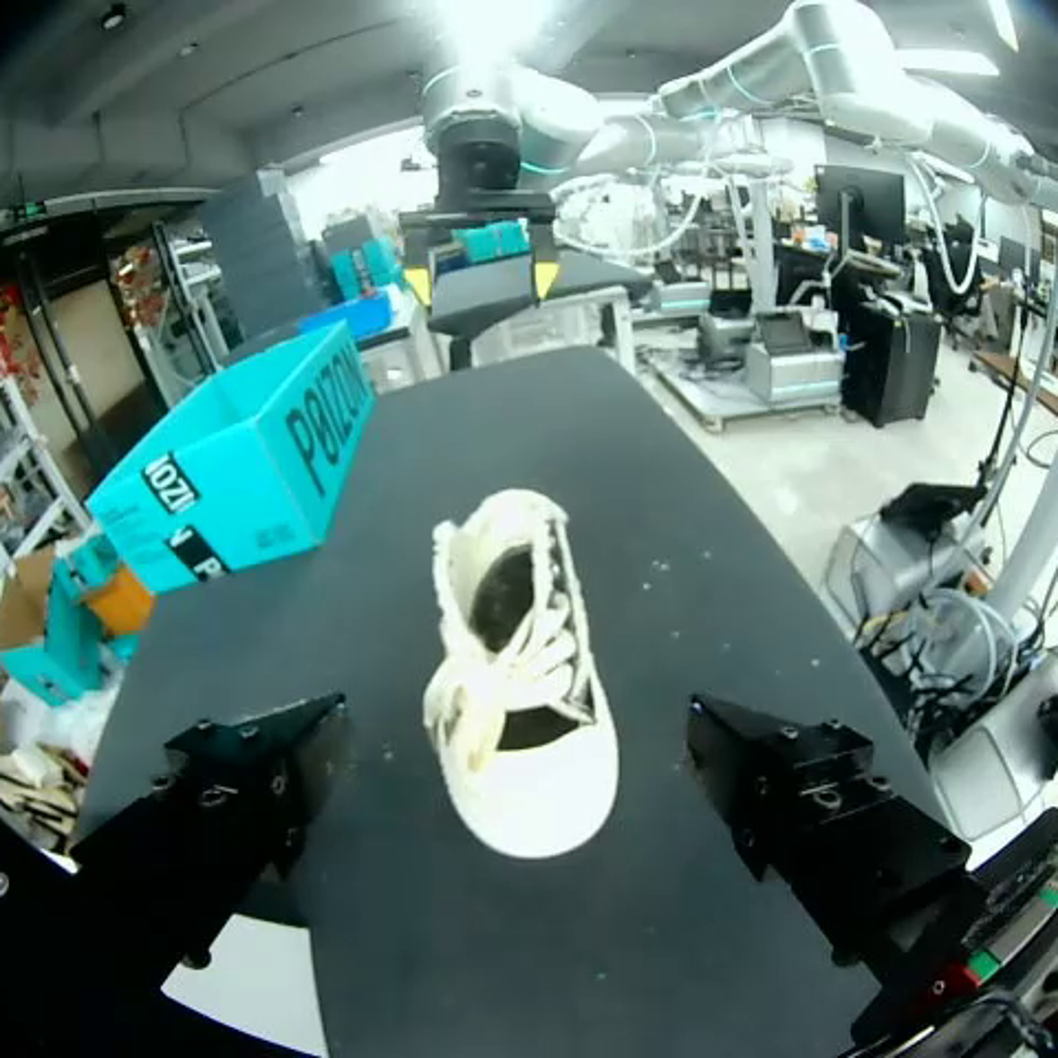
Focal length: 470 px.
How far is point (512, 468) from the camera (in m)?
0.497
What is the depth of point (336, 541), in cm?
46.5
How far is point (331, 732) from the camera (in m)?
0.087
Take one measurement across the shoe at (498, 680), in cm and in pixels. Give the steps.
Actual span ≈ 9.0 cm
Endpoints: (424, 698), (594, 658)
Span in pixels = √((594 - 424)² + (698 - 658)²) = 175 px
